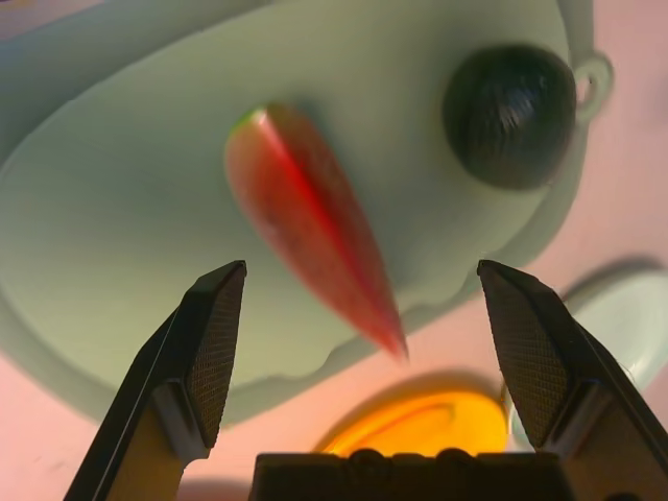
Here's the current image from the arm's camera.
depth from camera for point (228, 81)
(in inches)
6.7 in
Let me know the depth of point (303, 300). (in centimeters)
22.4 cm
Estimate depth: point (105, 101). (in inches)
6.3 in
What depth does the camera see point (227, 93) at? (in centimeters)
17.2 cm
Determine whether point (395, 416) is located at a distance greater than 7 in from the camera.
Yes
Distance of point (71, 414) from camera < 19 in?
Yes
